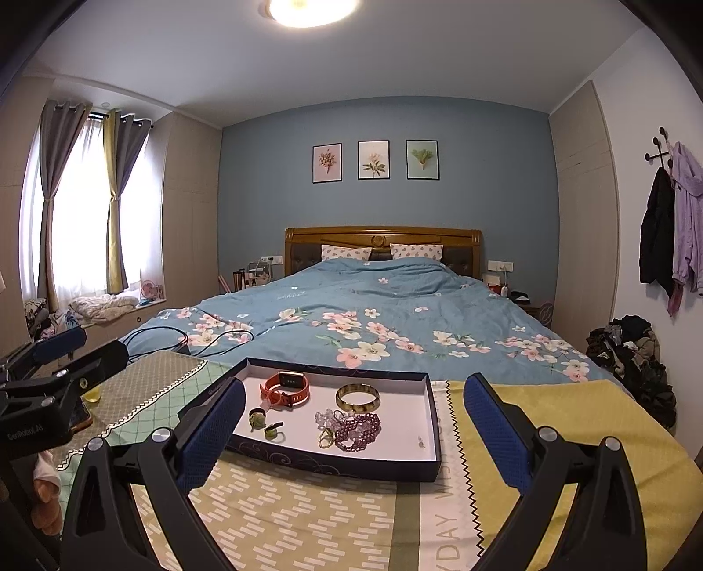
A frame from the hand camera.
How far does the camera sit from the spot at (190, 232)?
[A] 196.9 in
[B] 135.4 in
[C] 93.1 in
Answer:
C
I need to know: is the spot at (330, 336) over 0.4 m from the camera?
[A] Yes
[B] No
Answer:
A
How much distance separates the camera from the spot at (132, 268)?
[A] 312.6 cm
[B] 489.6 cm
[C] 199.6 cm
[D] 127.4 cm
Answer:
C
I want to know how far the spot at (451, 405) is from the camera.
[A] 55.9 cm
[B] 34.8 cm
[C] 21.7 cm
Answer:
B
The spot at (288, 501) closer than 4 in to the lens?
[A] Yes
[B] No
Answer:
B
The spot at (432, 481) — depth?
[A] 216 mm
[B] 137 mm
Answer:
A
